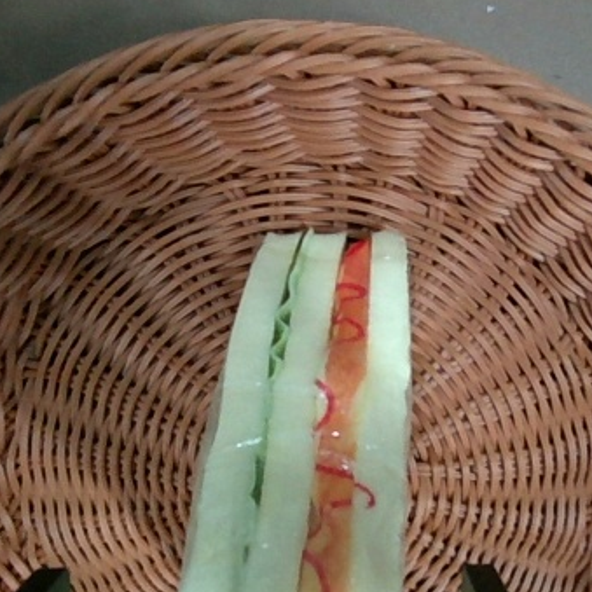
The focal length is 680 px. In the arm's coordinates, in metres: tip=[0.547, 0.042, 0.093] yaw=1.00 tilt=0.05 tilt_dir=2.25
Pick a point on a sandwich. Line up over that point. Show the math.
Sandwich: at (315, 474)
Where the gripper would land: (312, 523)
Gap right in the image ≈ 0.000 m
Gap up in the image ≈ 0.011 m
Image right, in the arm's axes = (cos(yaw), sin(yaw)) = (cos(1.00), sin(1.00)) = (0.540, 0.841)
Image up, in the arm's axes = (-sin(yaw), cos(yaw)) = (-0.841, 0.540)
Move = gap right × image right + gap up × image up = 0.000 × (0.540, 0.841) + 0.011 × (-0.841, 0.540) = (-0.009, 0.006) m
New position = tip + move = (0.547, 0.042) + (-0.009, 0.006) = (0.538, 0.048) m
Length of the move = √((-0.009)² + 0.006²) = 0.011 m
Already lined up (within 0.02 m)? 0.011 < 0.02, so yes
